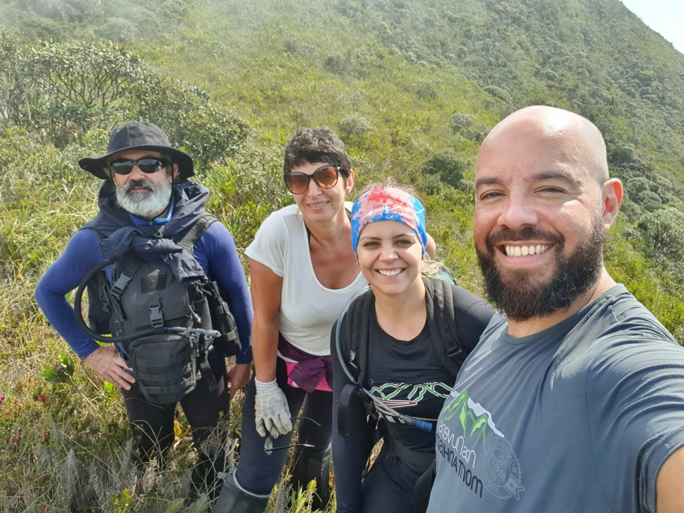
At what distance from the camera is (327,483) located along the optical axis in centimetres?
253

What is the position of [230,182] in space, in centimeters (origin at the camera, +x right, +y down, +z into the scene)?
(-131, -87, 526)

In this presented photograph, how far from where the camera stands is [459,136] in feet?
69.9

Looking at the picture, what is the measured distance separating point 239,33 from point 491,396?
30.6m

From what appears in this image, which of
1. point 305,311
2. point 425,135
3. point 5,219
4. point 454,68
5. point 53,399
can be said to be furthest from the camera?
point 454,68

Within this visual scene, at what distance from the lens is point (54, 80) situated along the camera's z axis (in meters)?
9.36

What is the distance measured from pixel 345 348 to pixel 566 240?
0.98 meters

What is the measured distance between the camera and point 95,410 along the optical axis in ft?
8.41

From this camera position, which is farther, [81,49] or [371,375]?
[81,49]

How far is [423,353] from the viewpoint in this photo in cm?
162

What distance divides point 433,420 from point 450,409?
49cm

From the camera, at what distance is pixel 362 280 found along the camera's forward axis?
6.76 ft

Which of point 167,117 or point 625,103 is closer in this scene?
point 167,117

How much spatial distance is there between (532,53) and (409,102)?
2467 centimetres

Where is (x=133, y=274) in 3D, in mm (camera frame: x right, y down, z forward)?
(-907, 77, 1947)

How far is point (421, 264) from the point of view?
5.91 ft

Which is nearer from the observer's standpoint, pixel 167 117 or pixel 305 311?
pixel 305 311

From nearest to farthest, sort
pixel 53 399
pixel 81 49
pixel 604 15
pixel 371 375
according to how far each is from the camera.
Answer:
pixel 371 375, pixel 53 399, pixel 81 49, pixel 604 15

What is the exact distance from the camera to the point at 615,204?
1.07 m

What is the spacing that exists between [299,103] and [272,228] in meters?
18.8

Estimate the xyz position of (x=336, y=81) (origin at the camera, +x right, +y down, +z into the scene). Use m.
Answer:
(-0.27, -9.30, 23.77)

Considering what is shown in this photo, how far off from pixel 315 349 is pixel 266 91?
19.9 m

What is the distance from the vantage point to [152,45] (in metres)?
22.5
